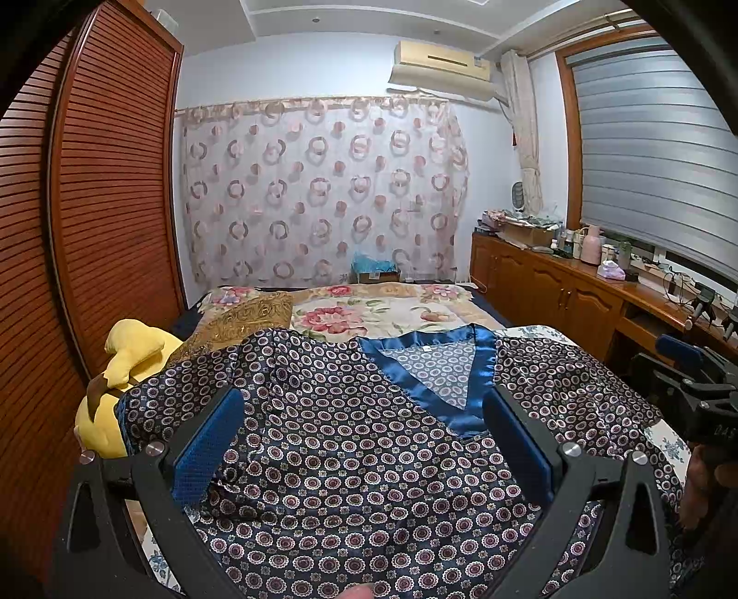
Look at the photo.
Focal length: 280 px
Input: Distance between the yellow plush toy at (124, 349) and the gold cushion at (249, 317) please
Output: around 344 mm
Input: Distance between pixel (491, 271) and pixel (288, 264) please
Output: around 1509 mm
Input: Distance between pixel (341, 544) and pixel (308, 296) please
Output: around 1239 mm
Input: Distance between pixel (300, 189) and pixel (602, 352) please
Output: around 2085 mm
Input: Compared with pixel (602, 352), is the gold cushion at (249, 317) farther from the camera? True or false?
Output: false
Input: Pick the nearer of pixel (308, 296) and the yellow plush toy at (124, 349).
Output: the yellow plush toy at (124, 349)
